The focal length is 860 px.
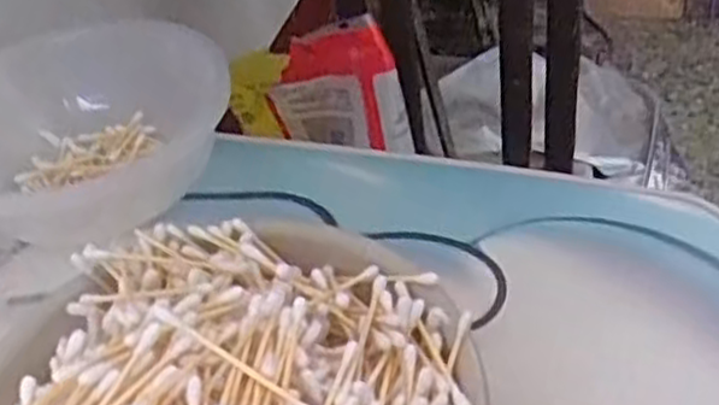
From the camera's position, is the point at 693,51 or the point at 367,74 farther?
the point at 693,51

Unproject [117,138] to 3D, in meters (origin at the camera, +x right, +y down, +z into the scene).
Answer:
(-0.149, -0.040, 0.538)

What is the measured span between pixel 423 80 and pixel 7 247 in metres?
0.515

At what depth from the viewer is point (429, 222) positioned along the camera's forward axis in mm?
462

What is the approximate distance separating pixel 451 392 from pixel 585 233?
0.601ft

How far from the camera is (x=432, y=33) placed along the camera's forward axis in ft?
4.636

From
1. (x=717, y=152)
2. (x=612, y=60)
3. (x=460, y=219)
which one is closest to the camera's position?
(x=460, y=219)

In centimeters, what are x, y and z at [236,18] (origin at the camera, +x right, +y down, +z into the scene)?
(-16.2, -24.3, 114.6)

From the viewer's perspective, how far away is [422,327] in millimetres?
328

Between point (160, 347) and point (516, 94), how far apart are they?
0.678 m

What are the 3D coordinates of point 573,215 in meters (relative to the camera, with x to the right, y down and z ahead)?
(0.116, 0.007, 0.461)

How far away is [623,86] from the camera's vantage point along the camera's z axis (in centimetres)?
137.5

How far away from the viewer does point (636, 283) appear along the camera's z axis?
42.8 centimetres

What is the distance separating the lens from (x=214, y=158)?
1.700 feet

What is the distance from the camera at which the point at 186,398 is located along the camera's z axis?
0.925 ft

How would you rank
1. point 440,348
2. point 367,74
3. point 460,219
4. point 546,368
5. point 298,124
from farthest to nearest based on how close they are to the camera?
1. point 298,124
2. point 367,74
3. point 460,219
4. point 546,368
5. point 440,348

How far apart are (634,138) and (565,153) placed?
0.294 metres

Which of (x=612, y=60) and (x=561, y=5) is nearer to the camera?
(x=561, y=5)

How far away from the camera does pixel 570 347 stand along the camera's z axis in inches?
15.78

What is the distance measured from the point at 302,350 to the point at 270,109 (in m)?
0.639

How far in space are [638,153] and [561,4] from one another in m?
0.508

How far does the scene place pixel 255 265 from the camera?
0.342 metres

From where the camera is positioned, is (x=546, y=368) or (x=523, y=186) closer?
(x=546, y=368)
